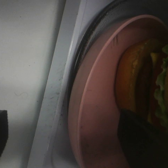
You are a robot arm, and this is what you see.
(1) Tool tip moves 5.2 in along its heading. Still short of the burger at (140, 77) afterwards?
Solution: no
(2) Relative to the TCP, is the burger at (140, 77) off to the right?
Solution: yes
